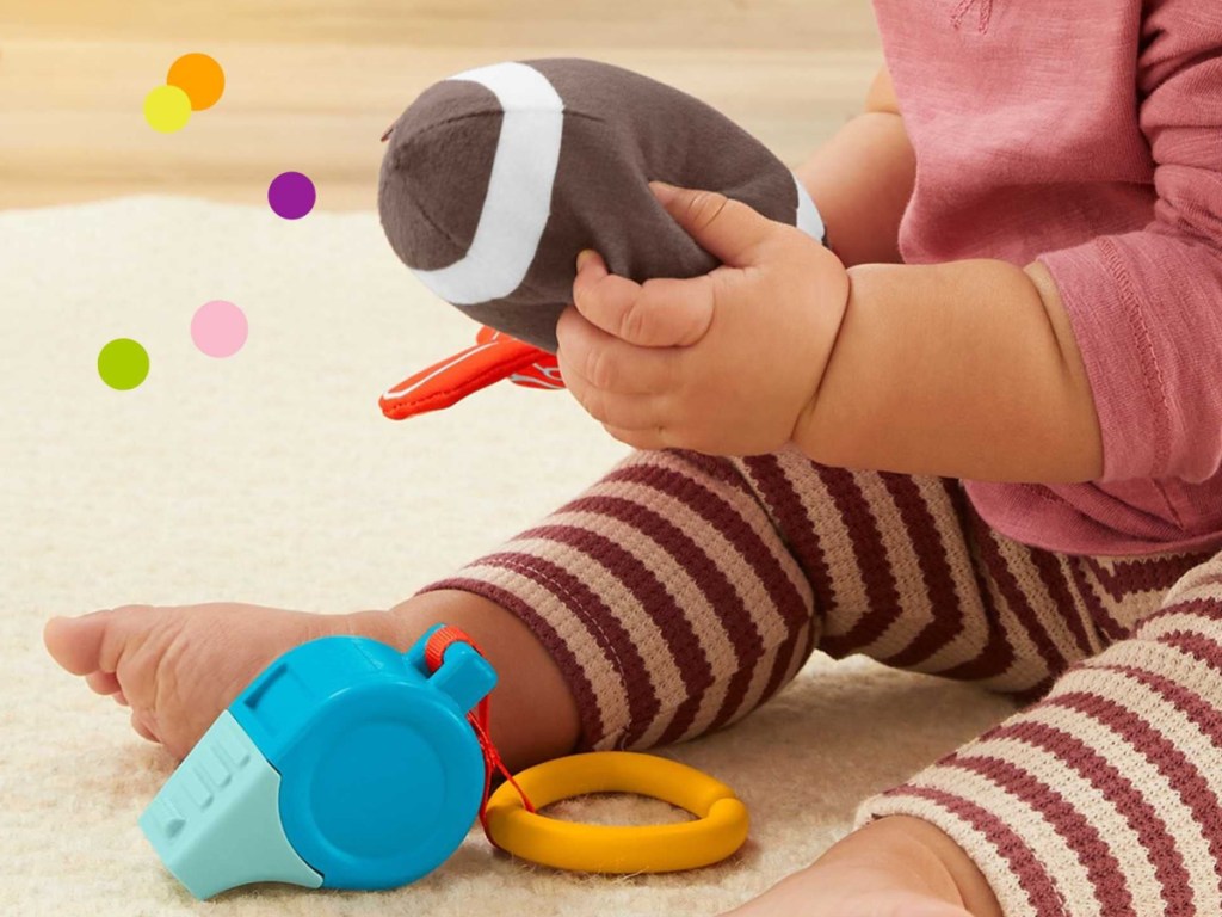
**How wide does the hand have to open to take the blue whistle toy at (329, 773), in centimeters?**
6.9 cm

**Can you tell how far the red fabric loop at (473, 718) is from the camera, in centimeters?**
72.1 cm

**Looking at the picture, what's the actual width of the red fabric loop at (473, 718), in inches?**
0.3 in

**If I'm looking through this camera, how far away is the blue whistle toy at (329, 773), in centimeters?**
69.0 cm

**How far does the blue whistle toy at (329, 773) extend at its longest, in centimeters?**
10.3 cm

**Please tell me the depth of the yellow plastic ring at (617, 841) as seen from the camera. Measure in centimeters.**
71.5 cm

